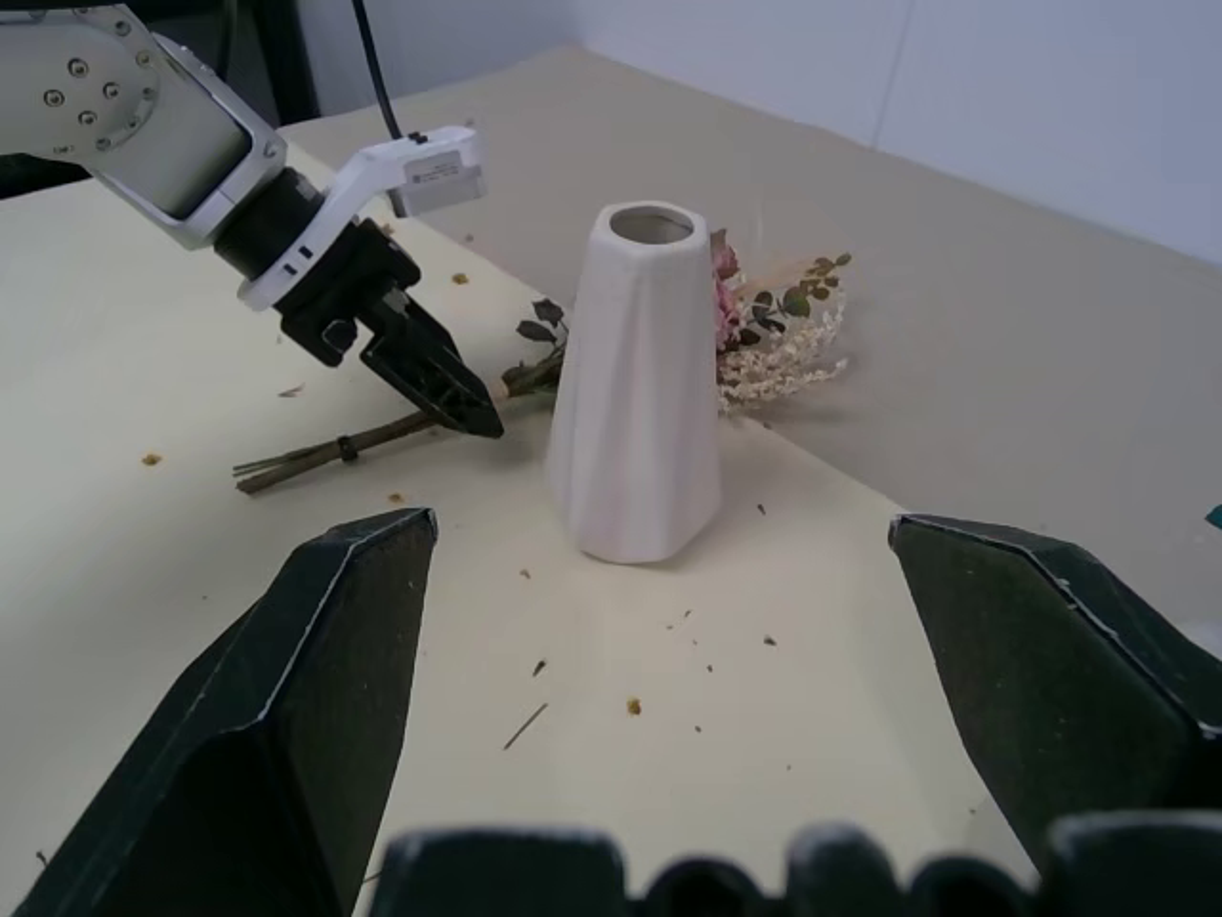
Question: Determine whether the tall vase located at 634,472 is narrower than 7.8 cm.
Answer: Yes

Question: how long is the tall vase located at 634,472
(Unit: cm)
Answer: Approx. 15 cm

